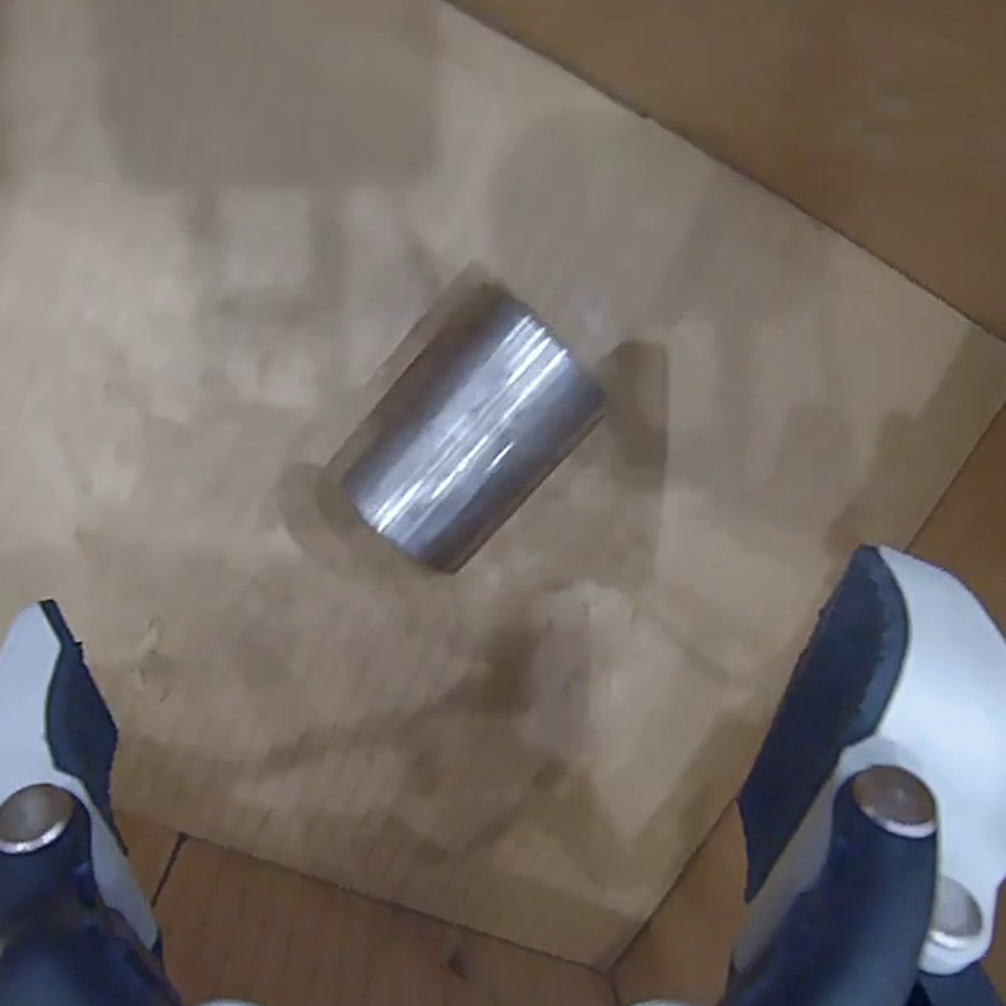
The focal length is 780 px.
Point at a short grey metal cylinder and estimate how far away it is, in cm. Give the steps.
Pixel: (471, 437)
Opposite edges: (363, 528), (550, 329)
Apparent size = sqrt((550 - 363)**2 + (528 - 329)**2) = 273 px
Real size ~ 6.0 cm
Depth = focal length * real size / apparent size = 780 * 6.0 / 273 = 17.1 cm
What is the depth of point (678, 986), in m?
0.231
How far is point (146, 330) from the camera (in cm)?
18.7
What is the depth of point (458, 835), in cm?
23.9
